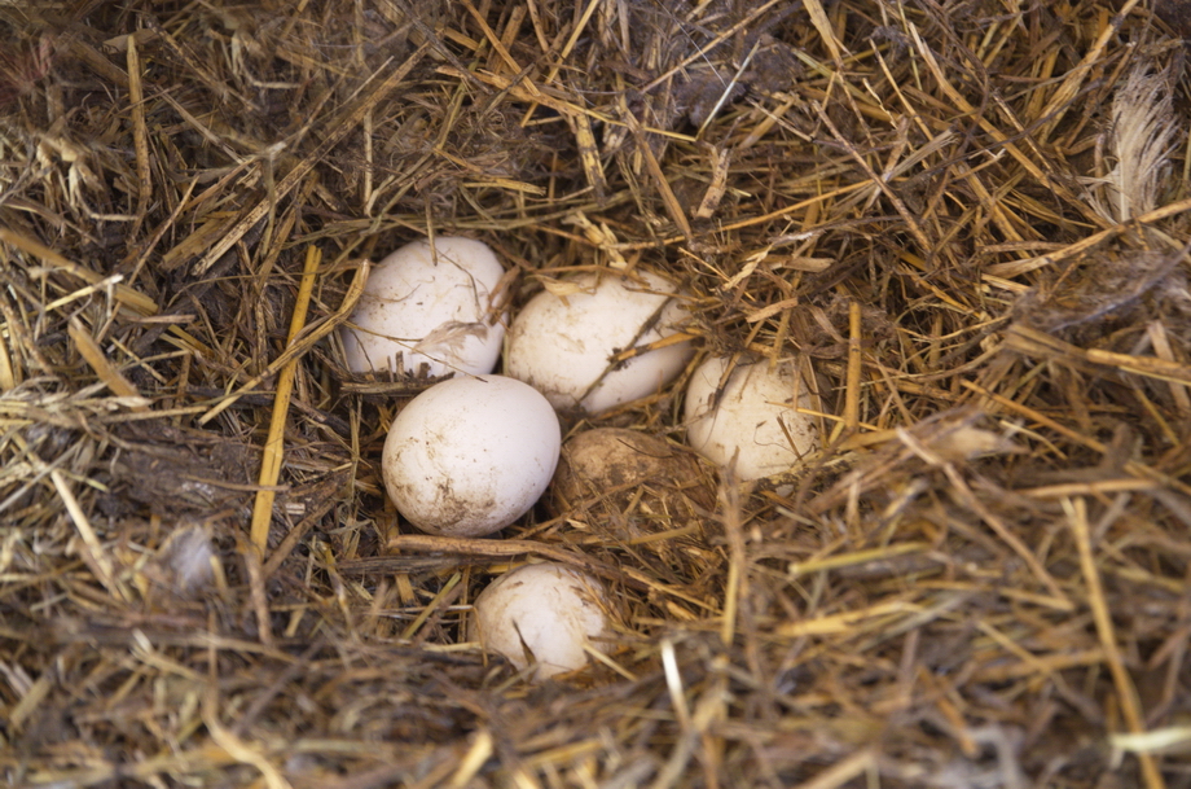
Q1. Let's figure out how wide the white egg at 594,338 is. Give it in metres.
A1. About 0.042 m

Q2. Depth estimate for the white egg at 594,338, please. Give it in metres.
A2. About 0.338 m

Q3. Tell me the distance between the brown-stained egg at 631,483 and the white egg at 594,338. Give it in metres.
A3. About 0.047 m

